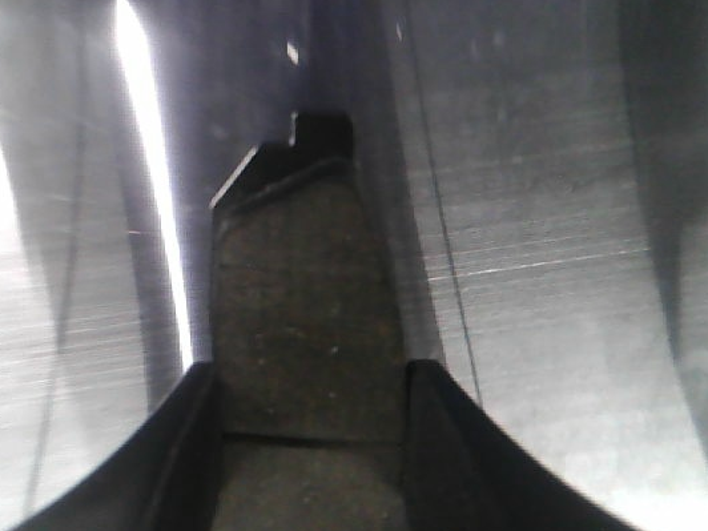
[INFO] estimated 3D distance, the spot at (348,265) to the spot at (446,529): 4.3 cm
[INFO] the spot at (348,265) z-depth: 11.3 cm
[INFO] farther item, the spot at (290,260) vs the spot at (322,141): the spot at (322,141)
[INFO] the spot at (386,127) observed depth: 21.7 cm
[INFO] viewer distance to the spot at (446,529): 9.6 cm
